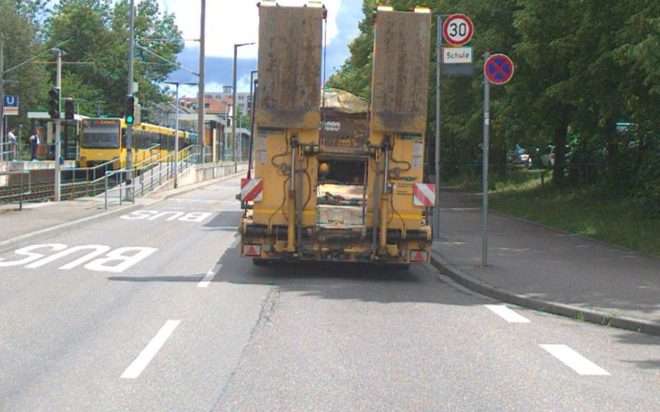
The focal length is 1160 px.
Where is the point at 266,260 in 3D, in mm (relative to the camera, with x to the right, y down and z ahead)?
(-795, 656, 14554)

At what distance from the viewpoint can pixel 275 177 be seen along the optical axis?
1434 cm

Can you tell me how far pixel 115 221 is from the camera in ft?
86.1

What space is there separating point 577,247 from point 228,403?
14.1 meters

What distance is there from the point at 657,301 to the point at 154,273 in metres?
6.66

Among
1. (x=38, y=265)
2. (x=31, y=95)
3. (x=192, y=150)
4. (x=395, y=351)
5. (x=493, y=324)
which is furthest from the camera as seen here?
(x=31, y=95)

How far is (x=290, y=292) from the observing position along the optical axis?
13.8m

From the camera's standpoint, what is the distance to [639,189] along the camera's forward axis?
32.2 meters

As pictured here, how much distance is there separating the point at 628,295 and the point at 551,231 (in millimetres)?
12057

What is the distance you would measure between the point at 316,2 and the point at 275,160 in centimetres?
193

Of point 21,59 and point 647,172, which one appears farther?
point 21,59

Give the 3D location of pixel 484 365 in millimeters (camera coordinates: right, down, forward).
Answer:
(1221, 1195, 9183)

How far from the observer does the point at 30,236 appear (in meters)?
19.6

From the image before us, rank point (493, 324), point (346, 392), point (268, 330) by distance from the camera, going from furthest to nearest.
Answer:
point (493, 324), point (268, 330), point (346, 392)

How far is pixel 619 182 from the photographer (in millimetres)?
33335

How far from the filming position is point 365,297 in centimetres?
1361

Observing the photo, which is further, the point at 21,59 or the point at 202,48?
the point at 21,59

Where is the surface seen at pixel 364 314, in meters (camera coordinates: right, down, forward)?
(0.35, 1.07, 12.02)

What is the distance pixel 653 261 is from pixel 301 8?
23.6 feet

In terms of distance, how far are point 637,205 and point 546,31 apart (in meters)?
11.4

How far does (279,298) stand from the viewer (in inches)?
531

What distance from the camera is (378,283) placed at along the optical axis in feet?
50.8

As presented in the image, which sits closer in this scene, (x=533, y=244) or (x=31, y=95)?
(x=533, y=244)
